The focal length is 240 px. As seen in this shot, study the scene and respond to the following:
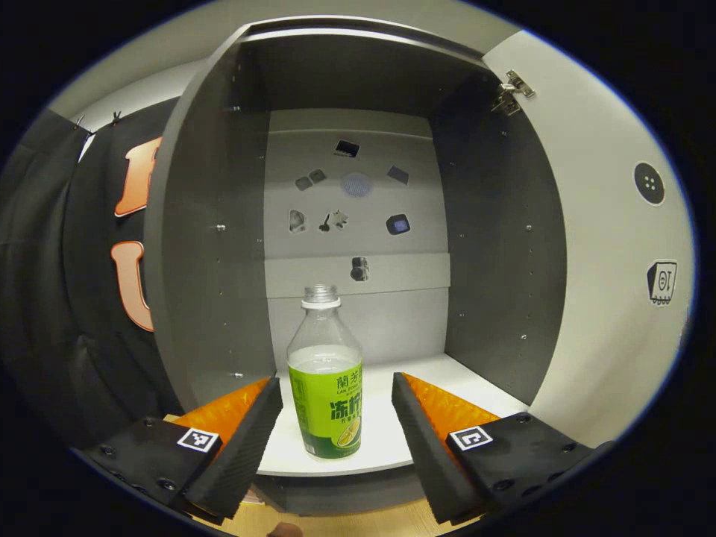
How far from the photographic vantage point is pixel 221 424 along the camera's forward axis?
0.076 m

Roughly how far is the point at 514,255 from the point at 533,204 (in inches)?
3.38

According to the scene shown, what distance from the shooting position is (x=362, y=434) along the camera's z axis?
0.219 meters

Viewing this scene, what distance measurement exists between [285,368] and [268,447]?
223 millimetres

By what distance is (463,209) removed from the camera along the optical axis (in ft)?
1.299

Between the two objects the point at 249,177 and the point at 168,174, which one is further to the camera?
the point at 249,177

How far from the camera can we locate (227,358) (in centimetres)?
19.0

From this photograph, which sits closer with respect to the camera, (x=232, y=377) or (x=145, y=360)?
(x=232, y=377)

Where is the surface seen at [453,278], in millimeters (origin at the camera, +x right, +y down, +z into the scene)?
(187, 22, 439)

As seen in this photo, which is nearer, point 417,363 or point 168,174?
point 168,174

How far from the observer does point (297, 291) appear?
1.321 feet

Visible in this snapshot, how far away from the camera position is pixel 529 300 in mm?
258

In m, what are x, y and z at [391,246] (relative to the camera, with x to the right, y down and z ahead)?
(0.063, -0.047, 0.443)

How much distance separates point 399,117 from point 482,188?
11.56 inches

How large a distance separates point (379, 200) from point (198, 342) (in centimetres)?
40.2

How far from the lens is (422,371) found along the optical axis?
390mm

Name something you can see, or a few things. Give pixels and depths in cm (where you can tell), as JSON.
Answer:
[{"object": "bottle", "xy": [325, 377], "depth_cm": 15.6}, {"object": "cabinet door", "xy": [605, 247]}, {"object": "white shelf", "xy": [441, 380], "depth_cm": 34.5}]

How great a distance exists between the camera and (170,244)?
4.57 inches
